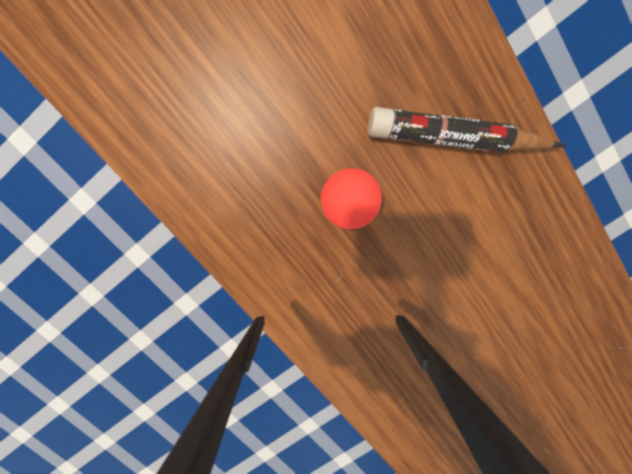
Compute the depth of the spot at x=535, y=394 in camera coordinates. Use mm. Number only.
240

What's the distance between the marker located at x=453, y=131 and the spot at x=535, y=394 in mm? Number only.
249

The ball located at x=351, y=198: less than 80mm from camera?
No.

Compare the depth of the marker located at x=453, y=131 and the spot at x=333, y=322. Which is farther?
spot at x=333, y=322

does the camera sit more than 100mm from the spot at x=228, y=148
Yes.

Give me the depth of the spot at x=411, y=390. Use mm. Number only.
237

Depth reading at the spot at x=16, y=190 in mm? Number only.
191

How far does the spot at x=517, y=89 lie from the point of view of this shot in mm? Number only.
179

